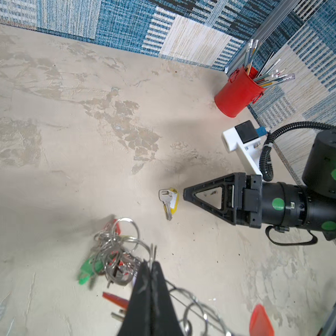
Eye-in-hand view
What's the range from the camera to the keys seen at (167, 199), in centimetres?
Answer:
Close to 35.0 cm.
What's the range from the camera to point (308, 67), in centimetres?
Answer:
Close to 62.8 cm.
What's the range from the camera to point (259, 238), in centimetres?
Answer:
Close to 43.7 cm.
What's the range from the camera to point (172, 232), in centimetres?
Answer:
Close to 32.8 cm.
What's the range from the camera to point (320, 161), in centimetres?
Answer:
Close to 23.8 cm.
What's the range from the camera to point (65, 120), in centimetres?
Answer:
Close to 31.5 cm.
